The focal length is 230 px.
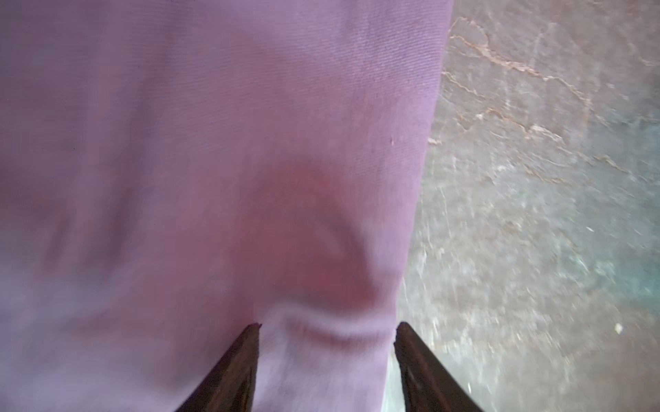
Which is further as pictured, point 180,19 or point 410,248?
point 410,248

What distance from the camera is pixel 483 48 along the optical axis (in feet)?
0.52

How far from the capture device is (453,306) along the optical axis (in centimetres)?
16.0

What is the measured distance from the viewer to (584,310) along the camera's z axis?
0.20 metres

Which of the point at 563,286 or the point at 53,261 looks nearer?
the point at 53,261

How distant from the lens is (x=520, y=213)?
0.17 meters

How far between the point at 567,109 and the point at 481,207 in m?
0.11

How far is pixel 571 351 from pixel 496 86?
21.6 cm

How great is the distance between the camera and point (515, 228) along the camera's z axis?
0.17 m

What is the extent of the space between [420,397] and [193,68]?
15.0 centimetres

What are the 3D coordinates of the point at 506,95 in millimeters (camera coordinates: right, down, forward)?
(128, -73, 166)

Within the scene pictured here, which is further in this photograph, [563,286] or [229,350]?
[563,286]

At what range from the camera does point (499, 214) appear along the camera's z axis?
16.8 cm

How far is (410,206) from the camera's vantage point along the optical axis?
0.477ft

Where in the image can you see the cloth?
(213, 143)

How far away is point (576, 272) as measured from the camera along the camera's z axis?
19.3 cm

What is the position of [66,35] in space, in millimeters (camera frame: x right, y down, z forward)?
(-105, -63, 92)

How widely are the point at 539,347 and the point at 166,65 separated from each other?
303 millimetres
